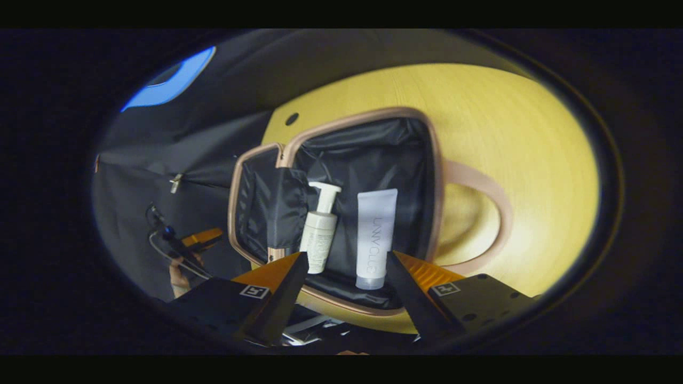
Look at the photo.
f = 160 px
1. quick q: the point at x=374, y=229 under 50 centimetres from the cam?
yes
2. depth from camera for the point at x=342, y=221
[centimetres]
25.9 centimetres
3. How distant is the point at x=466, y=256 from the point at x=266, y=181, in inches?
14.7 inches
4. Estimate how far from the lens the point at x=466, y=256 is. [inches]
6.1 inches
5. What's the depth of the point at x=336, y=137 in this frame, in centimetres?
21.5 centimetres
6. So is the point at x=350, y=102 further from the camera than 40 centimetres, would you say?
no
